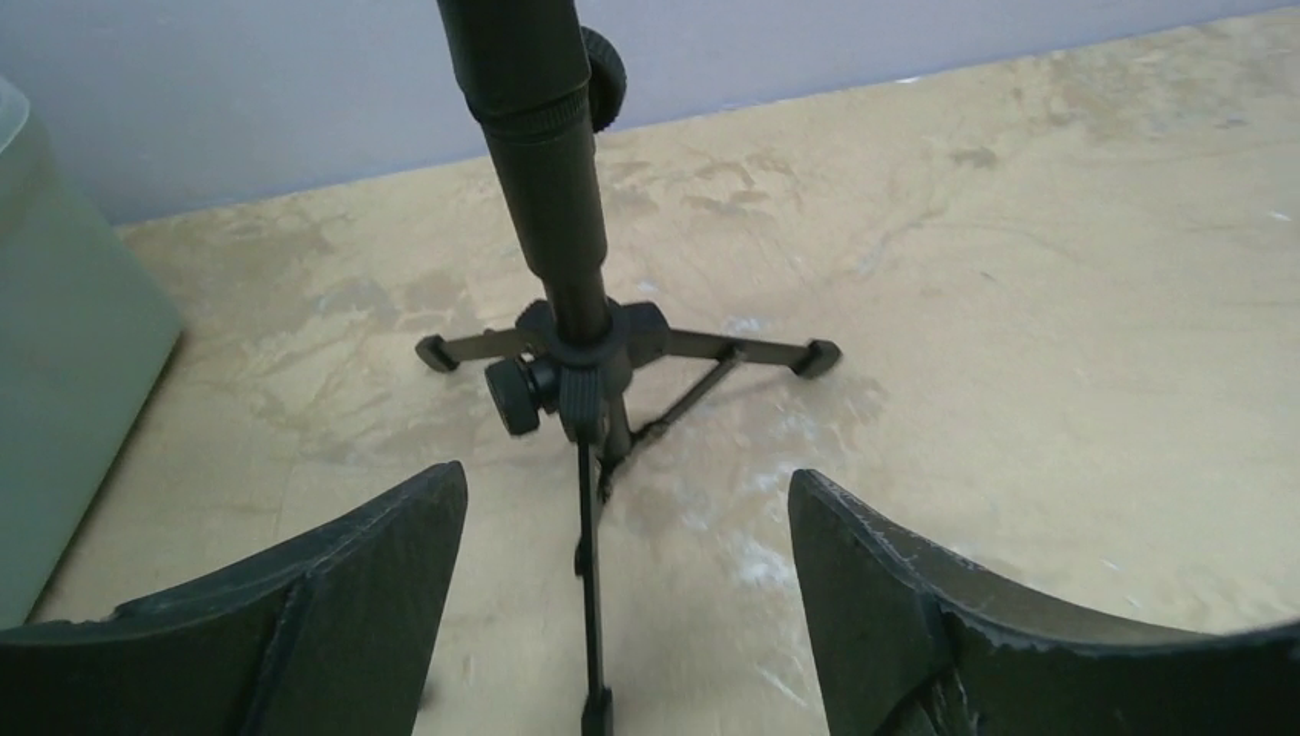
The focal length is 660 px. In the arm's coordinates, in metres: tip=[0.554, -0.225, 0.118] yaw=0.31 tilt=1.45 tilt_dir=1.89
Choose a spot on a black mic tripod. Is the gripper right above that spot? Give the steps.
Black mic tripod: pixel (538, 68)
Spot straight below the gripper: (651, 601)
Gap right in the image ~ -0.008 m
Gap up in the image ~ 0.033 m
Image right, in the arm's axes = (cos(yaw), sin(yaw)) = (cos(0.31), sin(0.31)) = (0.952, 0.305)
Image up, in the arm's axes = (-sin(yaw), cos(yaw)) = (-0.305, 0.952)
Move = gap right * image right + gap up * image up = -0.008 * (0.952, 0.305) + 0.033 * (-0.305, 0.952) = (-0.018, 0.029) m
New position = tip + move = (0.554, -0.225) + (-0.018, 0.029) = (0.536, -0.196) m
Distance to move = sqrt((-0.018)**2 + 0.029**2) = 0.034 m
Lined up (within 0.02 m)? 0.034 >= 0.02, so no
